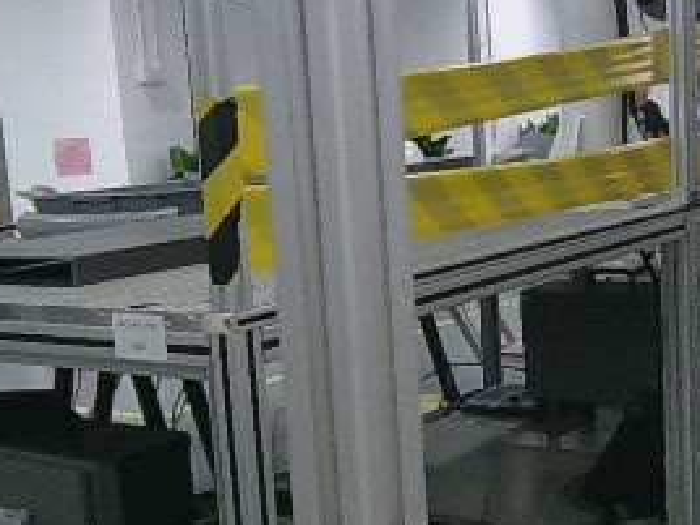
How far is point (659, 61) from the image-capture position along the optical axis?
2.07 metres

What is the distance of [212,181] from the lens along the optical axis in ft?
4.01

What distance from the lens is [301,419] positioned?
1.175 ft

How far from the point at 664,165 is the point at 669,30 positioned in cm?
23.1

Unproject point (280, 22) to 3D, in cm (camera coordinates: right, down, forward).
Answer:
(-1.9, -6.7, 34.7)

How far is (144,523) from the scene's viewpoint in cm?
185.1

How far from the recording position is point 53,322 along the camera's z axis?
1391 mm

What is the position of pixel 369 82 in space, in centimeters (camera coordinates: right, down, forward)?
(0.6, -5.1, 34.7)

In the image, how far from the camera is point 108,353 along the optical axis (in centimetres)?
134.0

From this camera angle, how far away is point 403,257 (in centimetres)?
35.7

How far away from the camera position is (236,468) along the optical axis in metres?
1.24

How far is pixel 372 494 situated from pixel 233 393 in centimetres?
89.3

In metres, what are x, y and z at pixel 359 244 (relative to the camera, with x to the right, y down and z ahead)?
(0.003, -0.005, 0.345)

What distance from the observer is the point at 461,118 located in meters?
1.59
